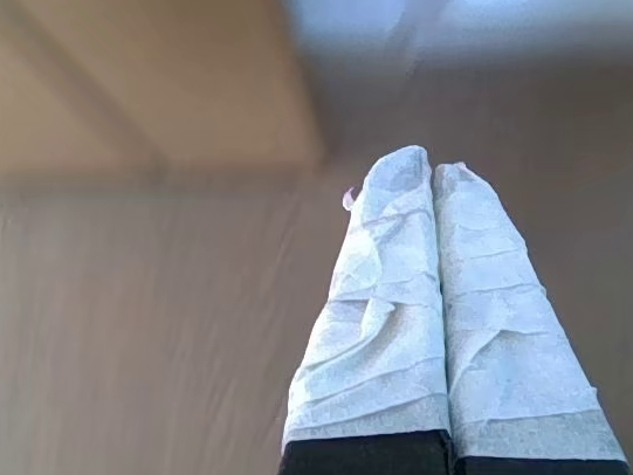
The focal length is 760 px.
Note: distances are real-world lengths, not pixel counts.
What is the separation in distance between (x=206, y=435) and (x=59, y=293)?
0.20 m

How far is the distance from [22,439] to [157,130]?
31.5 cm

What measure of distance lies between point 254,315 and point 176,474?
0.16m

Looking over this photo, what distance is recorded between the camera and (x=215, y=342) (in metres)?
0.73

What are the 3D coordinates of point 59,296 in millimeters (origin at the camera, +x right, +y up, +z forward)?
(-248, -56, 750)

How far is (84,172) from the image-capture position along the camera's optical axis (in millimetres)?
751

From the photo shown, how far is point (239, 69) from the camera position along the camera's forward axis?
0.54m

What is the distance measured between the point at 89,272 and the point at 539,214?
1.446 ft

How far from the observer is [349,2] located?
0.67 m

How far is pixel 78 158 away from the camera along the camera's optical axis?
0.71 m

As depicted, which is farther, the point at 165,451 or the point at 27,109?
the point at 165,451

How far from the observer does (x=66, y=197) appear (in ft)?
2.54

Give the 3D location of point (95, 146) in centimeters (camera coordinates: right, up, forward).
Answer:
(-19.6, 8.1, 68.6)

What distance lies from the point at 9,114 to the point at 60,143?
70mm

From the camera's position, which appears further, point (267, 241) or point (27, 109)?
point (267, 241)

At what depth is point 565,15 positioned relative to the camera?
0.72m

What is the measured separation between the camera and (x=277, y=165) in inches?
29.56

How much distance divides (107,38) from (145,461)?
395 millimetres

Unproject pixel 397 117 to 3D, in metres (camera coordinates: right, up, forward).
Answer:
(0.081, 0.121, 0.771)

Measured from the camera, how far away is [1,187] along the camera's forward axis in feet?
2.55
